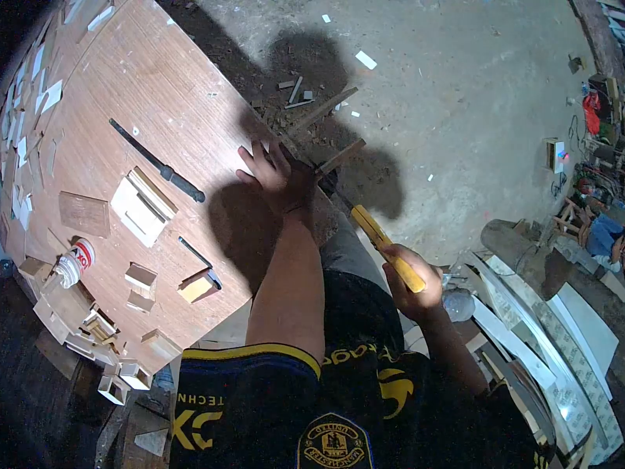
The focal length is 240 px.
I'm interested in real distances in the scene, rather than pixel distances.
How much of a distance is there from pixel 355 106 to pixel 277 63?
451mm

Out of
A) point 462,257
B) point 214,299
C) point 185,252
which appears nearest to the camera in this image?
point 185,252

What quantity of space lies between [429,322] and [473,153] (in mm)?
1443

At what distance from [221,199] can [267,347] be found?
346mm

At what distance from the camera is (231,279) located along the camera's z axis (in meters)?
0.553

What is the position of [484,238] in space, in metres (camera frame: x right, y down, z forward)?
(1.386, 0.020, 1.593)

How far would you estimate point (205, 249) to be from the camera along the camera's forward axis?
50.7 cm

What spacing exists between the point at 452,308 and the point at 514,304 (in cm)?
67.5

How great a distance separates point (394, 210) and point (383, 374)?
1.236m

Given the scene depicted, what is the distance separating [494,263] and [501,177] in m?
0.777

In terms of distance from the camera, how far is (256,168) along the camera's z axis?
1.347 feet

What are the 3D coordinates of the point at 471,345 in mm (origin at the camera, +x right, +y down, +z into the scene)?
(1392, 987, 1621)

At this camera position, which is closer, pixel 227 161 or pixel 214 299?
pixel 227 161

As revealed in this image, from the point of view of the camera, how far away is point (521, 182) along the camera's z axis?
1.415 meters

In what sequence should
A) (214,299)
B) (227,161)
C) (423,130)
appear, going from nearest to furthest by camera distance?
(227,161) → (214,299) → (423,130)

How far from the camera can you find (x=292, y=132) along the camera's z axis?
3.588 ft

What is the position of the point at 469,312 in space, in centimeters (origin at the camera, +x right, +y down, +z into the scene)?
(130.9, 65.6, 162.7)

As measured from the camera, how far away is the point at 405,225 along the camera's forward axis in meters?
1.449

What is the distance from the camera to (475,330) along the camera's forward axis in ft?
5.177

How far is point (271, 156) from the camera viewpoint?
400mm

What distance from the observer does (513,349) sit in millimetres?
1356

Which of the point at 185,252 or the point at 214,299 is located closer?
the point at 185,252

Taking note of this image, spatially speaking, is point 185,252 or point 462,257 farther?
point 462,257
